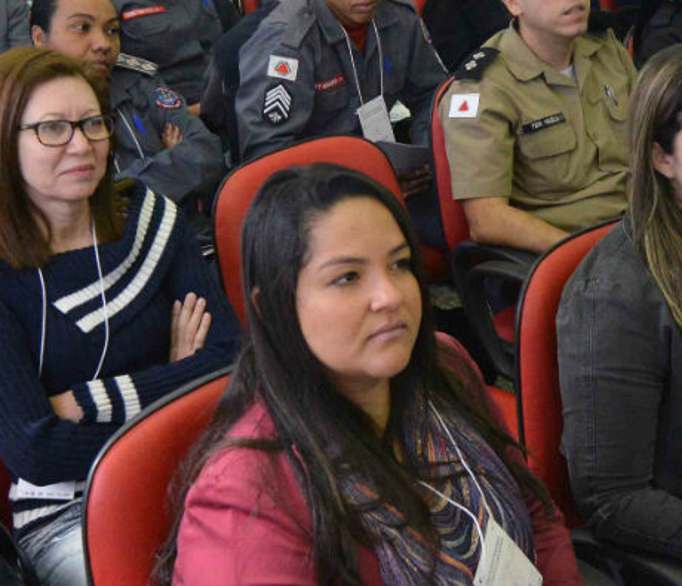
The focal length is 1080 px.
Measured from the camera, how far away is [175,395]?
1390 mm

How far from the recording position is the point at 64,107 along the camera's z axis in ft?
5.64

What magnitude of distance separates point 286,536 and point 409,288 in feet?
0.99

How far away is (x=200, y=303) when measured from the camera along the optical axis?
186 centimetres

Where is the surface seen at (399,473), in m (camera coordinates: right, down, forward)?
(0.07, 0.20, 1.24)

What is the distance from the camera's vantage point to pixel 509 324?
2.44 m

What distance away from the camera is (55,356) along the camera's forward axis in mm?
1751

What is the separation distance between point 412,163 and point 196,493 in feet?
6.09

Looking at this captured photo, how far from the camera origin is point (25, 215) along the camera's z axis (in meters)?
1.75

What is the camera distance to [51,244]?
1783 millimetres

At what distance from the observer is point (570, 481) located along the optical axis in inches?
66.0

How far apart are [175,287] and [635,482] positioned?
83 cm

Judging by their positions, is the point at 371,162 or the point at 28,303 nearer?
the point at 28,303

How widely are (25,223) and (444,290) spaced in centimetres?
198

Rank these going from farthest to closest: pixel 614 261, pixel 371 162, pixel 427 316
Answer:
pixel 371 162 > pixel 614 261 > pixel 427 316

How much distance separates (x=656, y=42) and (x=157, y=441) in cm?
223

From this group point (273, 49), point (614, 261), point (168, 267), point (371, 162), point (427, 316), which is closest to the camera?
point (427, 316)

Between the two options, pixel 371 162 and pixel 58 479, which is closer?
pixel 58 479

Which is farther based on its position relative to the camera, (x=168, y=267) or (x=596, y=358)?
(x=168, y=267)

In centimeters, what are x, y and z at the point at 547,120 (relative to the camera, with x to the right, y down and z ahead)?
(48, -40, 247)

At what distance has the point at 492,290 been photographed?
250 cm

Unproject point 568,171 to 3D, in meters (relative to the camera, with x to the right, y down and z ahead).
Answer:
(0.53, -0.29, 2.50)

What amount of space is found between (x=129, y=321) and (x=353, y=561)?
0.78 m
